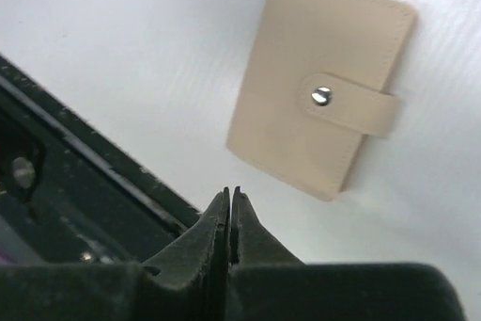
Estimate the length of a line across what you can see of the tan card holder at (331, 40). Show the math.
True size ≈ 8.4 cm
Opposite edges: (248, 67), (395, 110)
Size in the image = √((395 - 248)² + (110 - 67)²) = 153 px
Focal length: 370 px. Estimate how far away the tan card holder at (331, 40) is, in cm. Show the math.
Distance = focal length × true size / size in the image = 370 × 8.4 / 153 = 20.3 cm
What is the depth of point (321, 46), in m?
0.19
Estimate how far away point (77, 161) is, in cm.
31.4
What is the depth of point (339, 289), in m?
0.03
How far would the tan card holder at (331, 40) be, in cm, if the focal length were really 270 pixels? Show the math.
Distance = focal length × true size / size in the image = 270 × 8.4 / 153 = 14.8 cm
